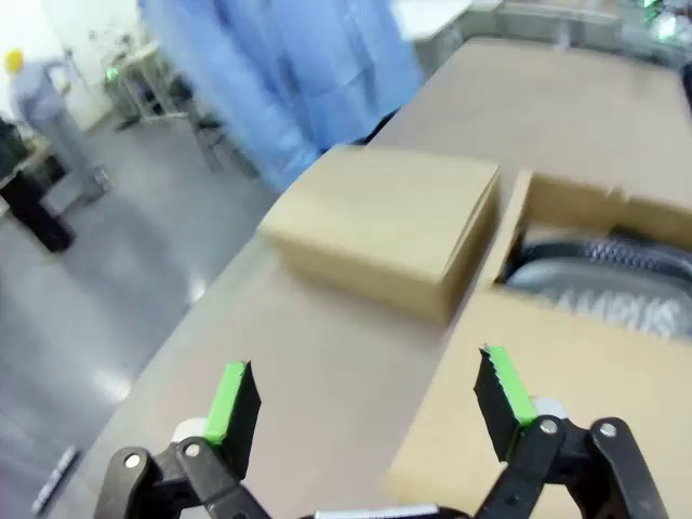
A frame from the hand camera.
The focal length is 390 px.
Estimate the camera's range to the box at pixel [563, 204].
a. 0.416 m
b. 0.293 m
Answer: a. 0.416 m
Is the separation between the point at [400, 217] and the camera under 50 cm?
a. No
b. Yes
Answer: b. Yes
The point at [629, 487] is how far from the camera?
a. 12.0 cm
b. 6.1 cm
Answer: b. 6.1 cm
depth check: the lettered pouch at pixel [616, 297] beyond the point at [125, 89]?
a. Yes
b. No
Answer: b. No
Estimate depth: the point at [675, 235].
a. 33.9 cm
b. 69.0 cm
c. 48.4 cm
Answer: a. 33.9 cm
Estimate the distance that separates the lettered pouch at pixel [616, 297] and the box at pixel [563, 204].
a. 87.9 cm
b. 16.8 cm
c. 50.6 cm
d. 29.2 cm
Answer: b. 16.8 cm
